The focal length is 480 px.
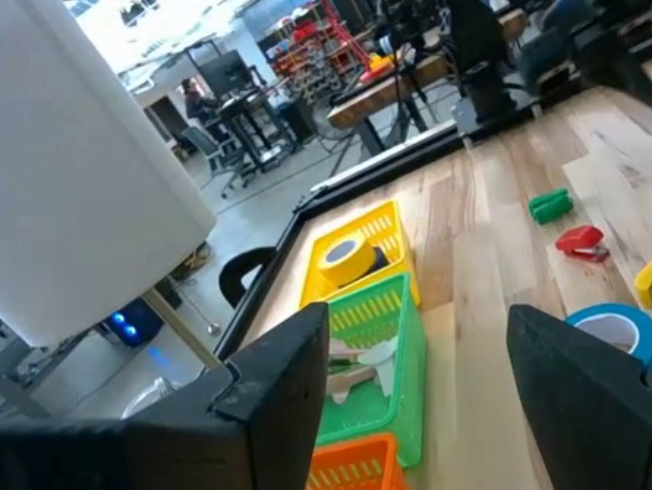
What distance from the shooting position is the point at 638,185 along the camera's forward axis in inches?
15.61

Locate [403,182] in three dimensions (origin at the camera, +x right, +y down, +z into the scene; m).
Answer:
(0.125, -0.099, 0.749)

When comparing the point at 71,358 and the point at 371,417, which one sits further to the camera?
the point at 71,358

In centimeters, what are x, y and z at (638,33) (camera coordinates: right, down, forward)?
(46.2, -31.6, 65.1)

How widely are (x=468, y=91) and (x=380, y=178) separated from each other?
19.6 cm

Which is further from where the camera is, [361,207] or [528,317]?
[361,207]

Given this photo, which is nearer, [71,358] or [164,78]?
[71,358]

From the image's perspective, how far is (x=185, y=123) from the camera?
4698 millimetres

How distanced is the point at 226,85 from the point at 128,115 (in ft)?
14.64

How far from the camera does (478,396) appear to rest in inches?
12.19

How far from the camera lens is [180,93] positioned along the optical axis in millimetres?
4626

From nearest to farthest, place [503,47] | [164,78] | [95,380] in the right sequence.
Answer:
[503,47], [95,380], [164,78]

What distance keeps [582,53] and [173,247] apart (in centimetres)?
32.1

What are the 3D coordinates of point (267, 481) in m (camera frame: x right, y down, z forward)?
(-0.008, 0.034, 0.068)

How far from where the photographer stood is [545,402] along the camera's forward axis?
0.268 feet

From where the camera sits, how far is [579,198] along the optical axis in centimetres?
43.2

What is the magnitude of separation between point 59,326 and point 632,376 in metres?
0.32

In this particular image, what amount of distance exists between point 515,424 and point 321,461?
0.387ft

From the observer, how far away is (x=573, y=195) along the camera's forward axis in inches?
17.40

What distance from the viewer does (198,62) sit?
14.636 ft

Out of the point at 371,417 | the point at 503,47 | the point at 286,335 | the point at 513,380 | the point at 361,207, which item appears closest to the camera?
the point at 286,335

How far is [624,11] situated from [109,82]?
360mm

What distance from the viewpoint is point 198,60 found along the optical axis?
4.45 m
